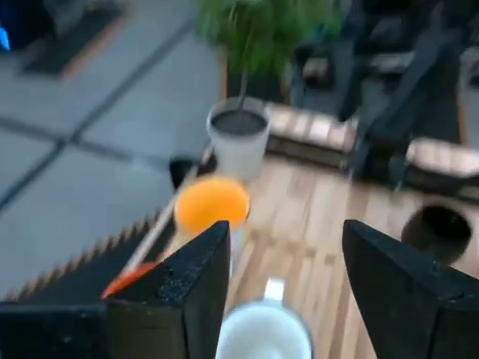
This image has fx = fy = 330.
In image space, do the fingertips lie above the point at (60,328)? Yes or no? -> Yes
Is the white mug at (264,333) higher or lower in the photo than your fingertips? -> Lower
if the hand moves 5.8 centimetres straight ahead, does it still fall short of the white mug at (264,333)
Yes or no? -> Yes
